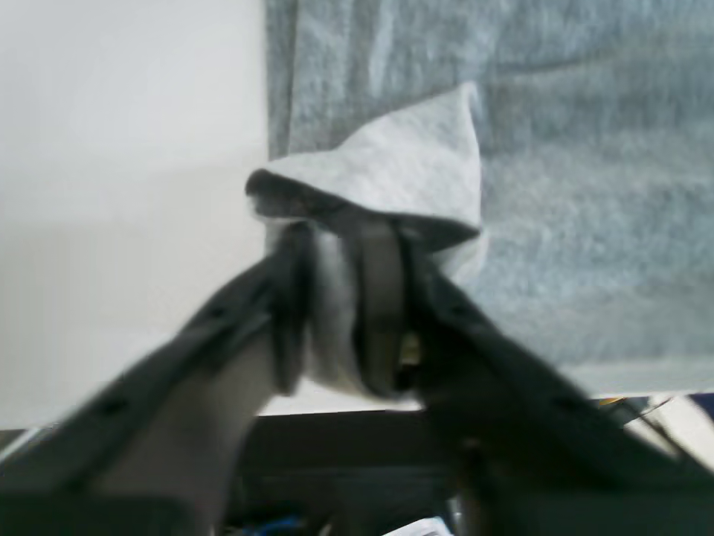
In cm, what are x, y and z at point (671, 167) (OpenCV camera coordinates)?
(12.8, -4.1, 16.7)

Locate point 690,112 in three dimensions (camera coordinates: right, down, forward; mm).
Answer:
(133, -62, 163)

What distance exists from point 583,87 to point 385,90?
0.078 metres

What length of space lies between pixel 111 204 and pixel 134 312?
2.02 inches

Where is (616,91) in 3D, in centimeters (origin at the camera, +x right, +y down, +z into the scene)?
(10.2, -7.0, 16.2)

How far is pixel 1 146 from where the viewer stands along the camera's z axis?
0.176 meters

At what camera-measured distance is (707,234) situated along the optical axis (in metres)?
0.171

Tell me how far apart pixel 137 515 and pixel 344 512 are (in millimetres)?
607

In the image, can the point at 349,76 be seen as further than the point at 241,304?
Yes

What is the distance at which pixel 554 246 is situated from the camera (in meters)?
0.164

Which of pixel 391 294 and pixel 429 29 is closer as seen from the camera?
pixel 391 294

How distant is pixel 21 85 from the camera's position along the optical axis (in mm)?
170

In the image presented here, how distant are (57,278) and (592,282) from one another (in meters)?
0.241

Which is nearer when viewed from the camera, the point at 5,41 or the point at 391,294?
the point at 391,294

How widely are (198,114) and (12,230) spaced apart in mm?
108

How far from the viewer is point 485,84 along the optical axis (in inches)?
6.40

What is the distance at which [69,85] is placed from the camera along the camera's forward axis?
169 mm

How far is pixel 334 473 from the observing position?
0.553m

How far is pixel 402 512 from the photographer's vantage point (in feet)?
1.793

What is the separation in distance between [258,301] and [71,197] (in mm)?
147

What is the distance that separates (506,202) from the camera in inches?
6.39
